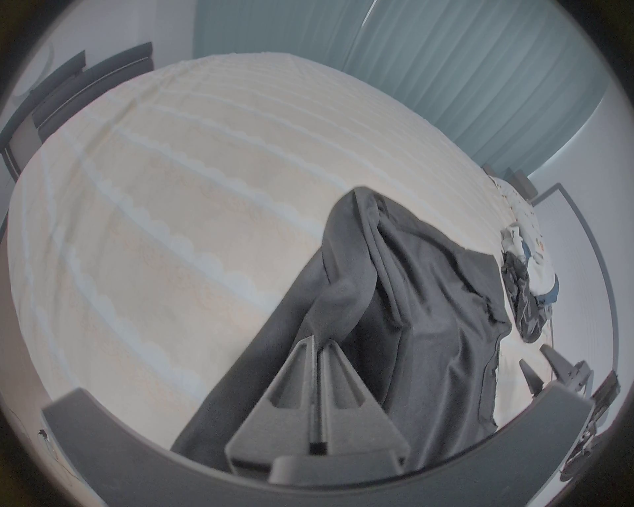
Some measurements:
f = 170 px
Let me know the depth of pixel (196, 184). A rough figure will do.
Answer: approximately 5 inches
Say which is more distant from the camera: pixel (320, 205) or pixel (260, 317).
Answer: pixel (320, 205)
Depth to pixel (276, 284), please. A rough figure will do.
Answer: approximately 5 inches
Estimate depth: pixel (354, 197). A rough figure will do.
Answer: approximately 6 inches
